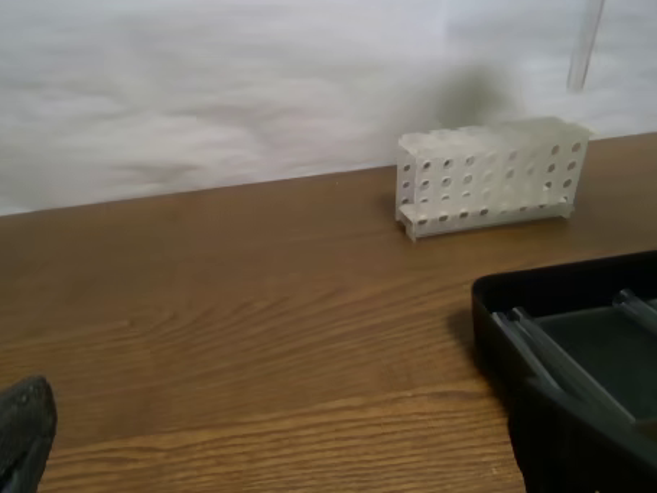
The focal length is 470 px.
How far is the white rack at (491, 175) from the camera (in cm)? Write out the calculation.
Actual span ≈ 19.4 cm
Opposite edges: (395, 189), (584, 162)
Apparent span = √((584 - 395)² + (189 - 162)²) = 191 px
Depth = focal length · actual span / apparent span = 470 · 19.4 / 191 = 47.7 cm
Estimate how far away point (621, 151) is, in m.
0.631
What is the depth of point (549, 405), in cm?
8.4
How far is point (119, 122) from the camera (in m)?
0.574
